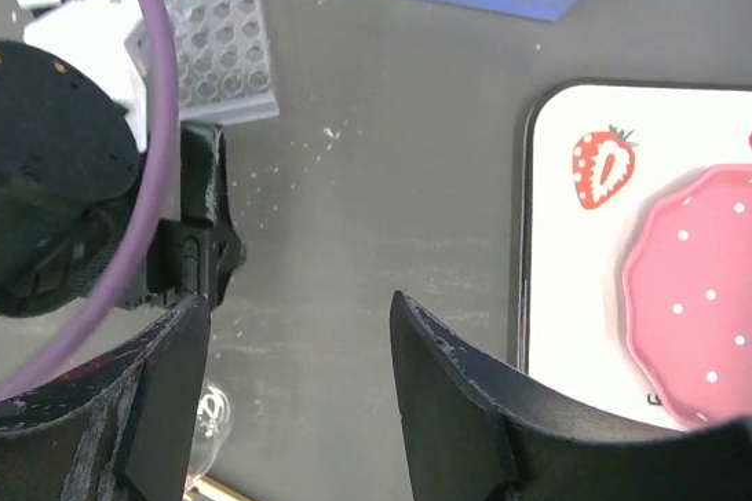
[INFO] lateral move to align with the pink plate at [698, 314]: 0.274 m right
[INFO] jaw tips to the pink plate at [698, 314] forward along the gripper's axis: 0.115 m
